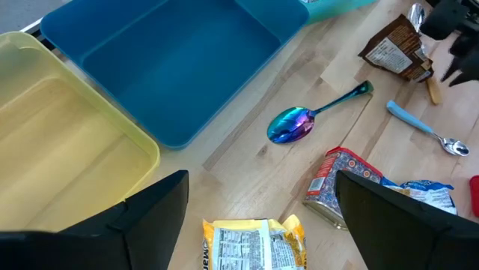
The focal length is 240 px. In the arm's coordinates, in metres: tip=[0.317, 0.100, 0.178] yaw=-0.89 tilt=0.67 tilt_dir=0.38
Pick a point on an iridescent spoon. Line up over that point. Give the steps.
Iridescent spoon: pixel (292, 124)
Going straight down, the gripper lands at: (214, 197)
Offset right in the picture ≈ 0.098 m
Offset up in the picture ≈ 0.093 m
Picture right, in the arm's axes = (cos(yaw), sin(yaw)) = (cos(-0.89), sin(-0.89)) = (0.629, -0.777)
Picture up, in the arm's axes = (-sin(yaw), cos(yaw)) = (0.777, 0.629)
Move = offset right · picture right + offset up · picture up = 0.098 · (0.629, -0.777) + 0.093 · (0.777, 0.629) = (0.134, -0.018) m
Target = tip + move = (0.317, 0.100) + (0.134, -0.018) = (0.451, 0.082) m
Length of the move = √(0.134² + (-0.018)²) = 0.135 m
Already lined up (within 0.02 m)? 0.135 ≥ 0.02, so no
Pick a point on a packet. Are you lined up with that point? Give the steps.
Packet: pixel (253, 244)
Going straight down, the gripper lands at: (214, 197)
Offset right in the picture ≈ 0.040 m
Offset up in the picture ≈ -0.049 m
Picture right, in the arm's axes = (cos(yaw), sin(yaw)) = (cos(-0.89), sin(-0.89)) = (0.629, -0.777)
Picture up, in the arm's axes = (-sin(yaw), cos(yaw)) = (0.777, 0.629)
Move = offset right · picture right + offset up · picture up = 0.040 · (0.629, -0.777) + (-0.049) · (0.777, 0.629) = (-0.013, -0.062) m
Target = tip + move = (0.317, 0.100) + (-0.013, -0.062) = (0.304, 0.038) m
Length of the move = √((-0.013)² + (-0.062)²) = 0.063 m
Lined up (within 0.02 m)? 0.063 ≥ 0.02, so no
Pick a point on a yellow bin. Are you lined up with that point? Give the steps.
Yellow bin: pixel (80, 157)
Going straight down, the gripper lands at: (214, 197)
Offset right in the picture ≈ -0.149 m
Offset up in the picture ≈ 0.041 m
Picture right, in the arm's axes = (cos(yaw), sin(yaw)) = (cos(-0.89), sin(-0.89)) = (0.629, -0.777)
Picture up, in the arm's axes = (-sin(yaw), cos(yaw)) = (0.777, 0.629)
Move = offset right · picture right + offset up · picture up = -0.149 · (0.629, -0.777) + 0.041 · (0.777, 0.629) = (-0.062, 0.142) m
Target = tip + move = (0.317, 0.100) + (-0.062, 0.142) = (0.255, 0.242) m
Length of the move = √((-0.062)² + 0.142²) = 0.155 m
Lined up (within 0.02 m)? 0.155 ≥ 0.02, so no
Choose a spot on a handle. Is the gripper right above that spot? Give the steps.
Handle: pixel (394, 109)
Going straight down, the gripper lands at: (214, 197)
Offset right in the picture ≈ 0.280 m
Offset up in the picture ≈ 0.136 m
Picture right, in the arm's axes = (cos(yaw), sin(yaw)) = (cos(-0.89), sin(-0.89)) = (0.629, -0.777)
Picture up, in the arm's axes = (-sin(yaw), cos(yaw)) = (0.777, 0.629)
Move = offset right · picture right + offset up · picture up = 0.280 · (0.629, -0.777) + 0.136 · (0.777, 0.629) = (0.282, -0.132) m
Target = tip + move = (0.317, 0.100) + (0.282, -0.132) = (0.599, -0.032) m
Length of the move = √(0.282² + (-0.132)²) = 0.311 m
Lined up (within 0.02 m)? 0.311 ≥ 0.02, so no
